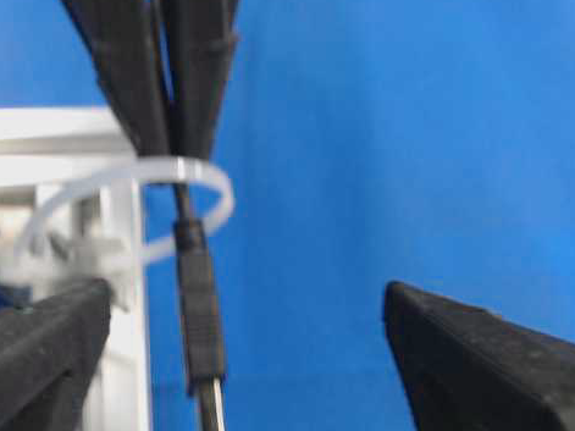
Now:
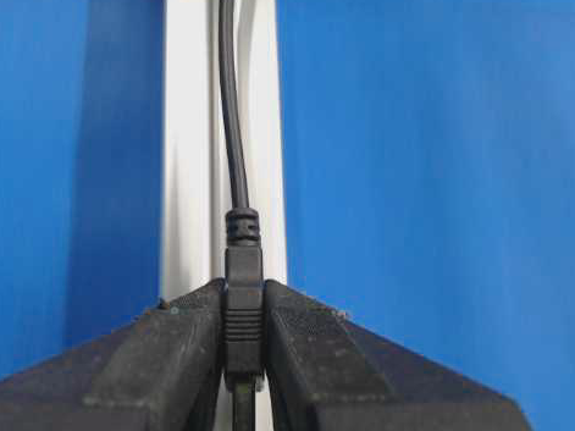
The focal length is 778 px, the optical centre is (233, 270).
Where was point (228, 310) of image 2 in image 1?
moved
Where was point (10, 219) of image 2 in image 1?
out of view
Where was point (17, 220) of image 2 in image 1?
out of view
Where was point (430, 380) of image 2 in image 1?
on the gripper
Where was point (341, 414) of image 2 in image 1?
on the gripper
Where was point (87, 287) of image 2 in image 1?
out of view
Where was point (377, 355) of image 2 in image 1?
on the gripper
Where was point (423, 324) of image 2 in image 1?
out of view
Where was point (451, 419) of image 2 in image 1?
on the gripper
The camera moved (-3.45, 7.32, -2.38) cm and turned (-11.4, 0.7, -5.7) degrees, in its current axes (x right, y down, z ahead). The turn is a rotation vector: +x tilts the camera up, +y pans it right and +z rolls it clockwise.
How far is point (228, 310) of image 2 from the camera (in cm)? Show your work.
Same point in image 1: it moved, so can't triangulate
Estimated depth ≈ 14.6 cm
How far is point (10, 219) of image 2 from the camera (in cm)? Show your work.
Same point in image 1: out of view, so can't triangulate
Estimated depth ≈ 20.6 cm
